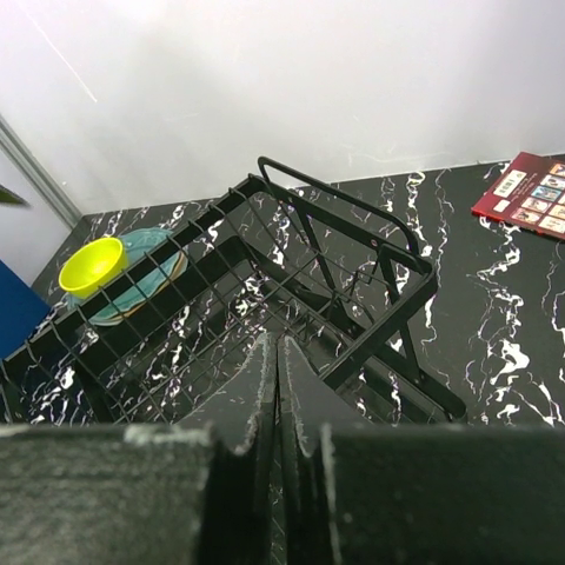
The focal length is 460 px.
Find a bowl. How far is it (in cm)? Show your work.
Pixel: (101, 259)
Edges: (63, 288), (123, 244)
Apparent size = √((123 - 63)² + (288 - 244)²) = 74 px
Actual size ≈ 11.2 cm
Depth = focal length · actual size / apparent size = 460 · 11.2 / 74 = 69.6 cm
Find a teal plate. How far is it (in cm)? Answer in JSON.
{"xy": [140, 241], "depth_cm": 80.6}
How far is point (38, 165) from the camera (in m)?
0.93
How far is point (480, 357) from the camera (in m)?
0.50
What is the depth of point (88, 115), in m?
0.81
